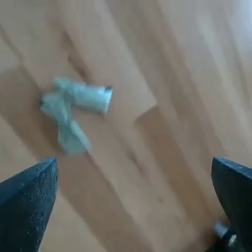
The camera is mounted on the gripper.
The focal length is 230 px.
[request] Is the crumpled sachet at (92, 97) to the gripper's left or to its right?
(A) right
(B) left
[reply] B
[request] Gripper frame: the crumpled sachet at (92, 97)'s up/down offset from the tool axis (centimetres)?
[reply] 0.6cm up
[request] How far is the crumpled sachet at (92, 97) from where the picture was taken?
(A) 14.4cm
(B) 21.4cm
[reply] B
